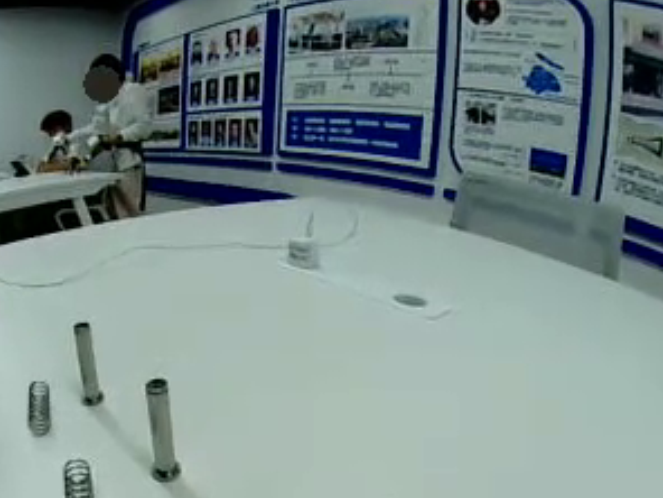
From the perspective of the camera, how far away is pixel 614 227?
1004mm

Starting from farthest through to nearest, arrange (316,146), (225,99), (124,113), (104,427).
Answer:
(225,99), (316,146), (124,113), (104,427)

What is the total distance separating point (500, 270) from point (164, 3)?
430.9 centimetres

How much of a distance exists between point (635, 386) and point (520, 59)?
2.034 metres

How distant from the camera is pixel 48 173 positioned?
8.847ft

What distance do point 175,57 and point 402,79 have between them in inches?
91.71

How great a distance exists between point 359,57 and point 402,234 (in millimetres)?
1993

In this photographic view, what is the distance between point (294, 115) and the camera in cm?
302.2

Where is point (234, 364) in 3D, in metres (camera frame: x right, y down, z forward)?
(-0.077, 0.091, 0.360)

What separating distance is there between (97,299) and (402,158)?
224.6cm

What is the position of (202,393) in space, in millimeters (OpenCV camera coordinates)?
(-91, 100, 312)

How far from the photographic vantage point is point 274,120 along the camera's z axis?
3.158 meters

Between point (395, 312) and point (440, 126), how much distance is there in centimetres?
206.2

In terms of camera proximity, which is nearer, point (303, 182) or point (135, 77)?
point (303, 182)

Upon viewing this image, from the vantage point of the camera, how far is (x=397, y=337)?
0.443 metres

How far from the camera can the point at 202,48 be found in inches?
140.38

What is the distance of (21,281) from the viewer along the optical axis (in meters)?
0.538

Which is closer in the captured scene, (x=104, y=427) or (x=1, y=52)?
(x=104, y=427)

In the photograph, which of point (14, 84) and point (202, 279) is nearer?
point (202, 279)

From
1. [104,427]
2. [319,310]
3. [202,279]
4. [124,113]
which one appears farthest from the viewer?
[124,113]

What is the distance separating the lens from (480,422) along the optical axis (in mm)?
309

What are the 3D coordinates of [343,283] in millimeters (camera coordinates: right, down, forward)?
(15, 44, 596)

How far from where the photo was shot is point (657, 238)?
1.722m
